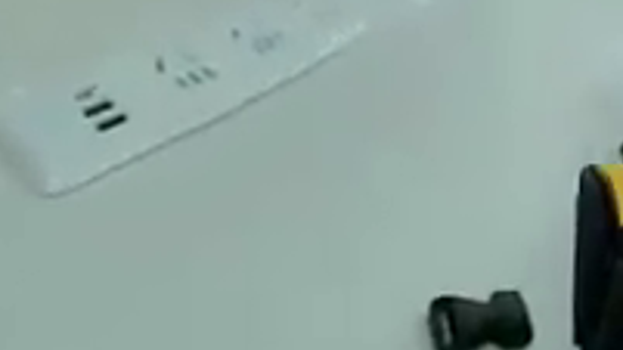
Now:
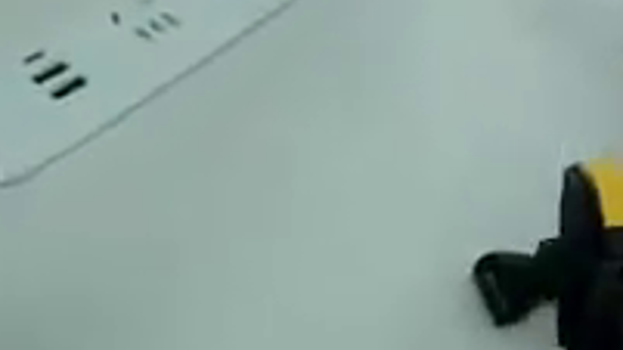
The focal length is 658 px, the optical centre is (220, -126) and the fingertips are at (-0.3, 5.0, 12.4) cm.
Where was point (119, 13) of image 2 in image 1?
[163, 62]
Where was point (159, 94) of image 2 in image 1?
[196, 133]
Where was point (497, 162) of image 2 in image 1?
[510, 225]
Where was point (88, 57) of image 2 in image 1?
[130, 98]
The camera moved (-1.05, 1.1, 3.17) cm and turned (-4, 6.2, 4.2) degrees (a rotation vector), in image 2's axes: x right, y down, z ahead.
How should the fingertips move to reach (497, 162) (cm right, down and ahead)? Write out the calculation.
Match in image 1: (510, 225)
Lens distortion: too large to triangulate
Estimated depth ≈ 16.7 cm
Right of the camera ≈ 8.1 cm
Down from the camera ≈ 8.4 cm
Offset = (right, down, depth) - fingertips = (8.1, 8.4, 16.7) - (-0.3, 5.0, 12.4) = (8.4, 3.4, 4.3) cm
Between the fingers? no
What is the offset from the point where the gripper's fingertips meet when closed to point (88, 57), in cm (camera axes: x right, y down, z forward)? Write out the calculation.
Match in image 1: (130, 98)
Lens distortion: too large to triangulate
Estimated depth ≈ 21.5 cm
Right of the camera ≈ -4.5 cm
Down from the camera ≈ 6.2 cm
Offset = (right, down, depth) - fingertips = (-4.5, 6.2, 21.5) - (-0.3, 5.0, 12.4) = (-4.2, 1.2, 9.1) cm
Between the fingers? no
